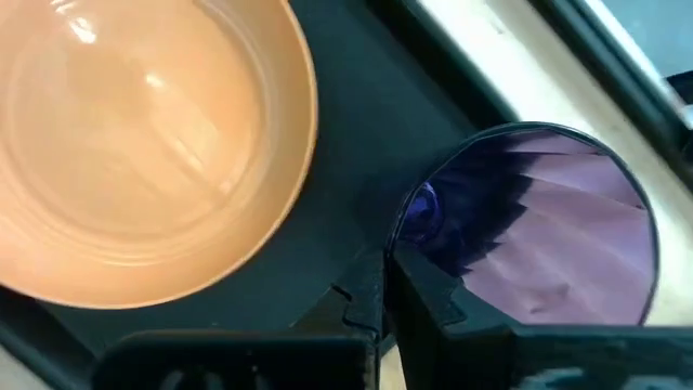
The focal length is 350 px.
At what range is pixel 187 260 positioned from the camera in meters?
0.237

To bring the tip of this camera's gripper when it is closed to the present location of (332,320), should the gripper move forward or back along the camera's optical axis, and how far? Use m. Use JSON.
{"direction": "back", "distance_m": 0.049}

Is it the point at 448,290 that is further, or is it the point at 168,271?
the point at 168,271

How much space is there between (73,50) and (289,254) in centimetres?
20.2

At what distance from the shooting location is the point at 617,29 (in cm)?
26.4

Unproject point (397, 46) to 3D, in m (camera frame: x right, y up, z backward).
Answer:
(0.033, 0.111, -0.259)

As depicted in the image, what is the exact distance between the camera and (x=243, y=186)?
248 mm

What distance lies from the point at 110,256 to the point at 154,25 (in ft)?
0.528

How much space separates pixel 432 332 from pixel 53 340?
29.3 cm

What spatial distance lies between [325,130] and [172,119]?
10.7cm

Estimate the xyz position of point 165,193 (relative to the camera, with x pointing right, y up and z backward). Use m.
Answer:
(-0.132, 0.002, -0.244)

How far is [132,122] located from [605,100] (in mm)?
357

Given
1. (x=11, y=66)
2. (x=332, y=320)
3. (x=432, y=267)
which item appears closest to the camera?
(x=332, y=320)

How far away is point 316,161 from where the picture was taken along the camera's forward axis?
258mm

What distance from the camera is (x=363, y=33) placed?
25.7 cm

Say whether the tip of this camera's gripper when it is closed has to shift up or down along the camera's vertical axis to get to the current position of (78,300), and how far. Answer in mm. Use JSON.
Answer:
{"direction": "down", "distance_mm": 48}

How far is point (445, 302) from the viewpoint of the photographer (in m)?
0.067

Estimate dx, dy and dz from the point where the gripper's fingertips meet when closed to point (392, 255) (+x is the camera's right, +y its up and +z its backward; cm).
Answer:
(0.0, 0.3, 1.6)

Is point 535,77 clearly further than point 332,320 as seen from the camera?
Yes

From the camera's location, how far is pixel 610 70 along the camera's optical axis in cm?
26.5

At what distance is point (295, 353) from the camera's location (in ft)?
0.112

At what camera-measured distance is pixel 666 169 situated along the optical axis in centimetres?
28.4

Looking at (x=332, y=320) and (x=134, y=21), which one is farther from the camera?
(x=134, y=21)

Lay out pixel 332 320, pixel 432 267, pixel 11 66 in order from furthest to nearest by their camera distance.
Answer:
1. pixel 11 66
2. pixel 432 267
3. pixel 332 320

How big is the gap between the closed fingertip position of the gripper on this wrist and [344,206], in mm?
154

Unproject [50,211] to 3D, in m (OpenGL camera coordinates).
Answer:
(-0.207, -0.011, -0.236)

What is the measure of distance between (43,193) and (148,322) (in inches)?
4.46
